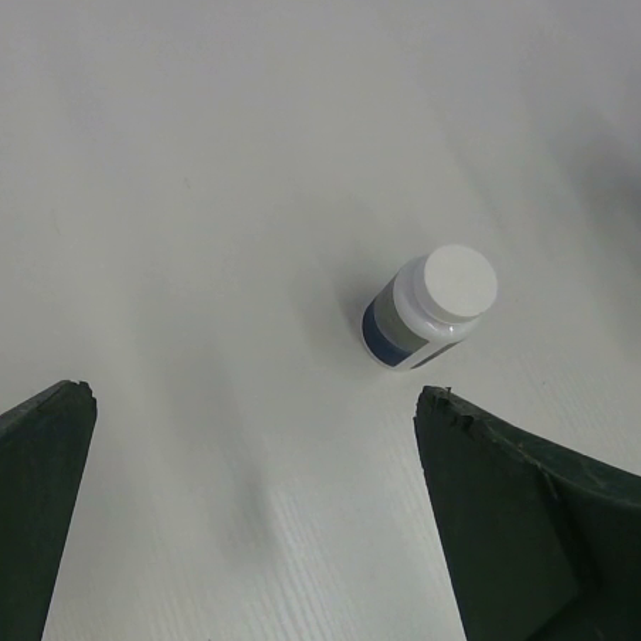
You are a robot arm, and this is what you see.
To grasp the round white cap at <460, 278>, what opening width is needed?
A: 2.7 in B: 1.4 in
B
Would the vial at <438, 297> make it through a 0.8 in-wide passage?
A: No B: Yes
A
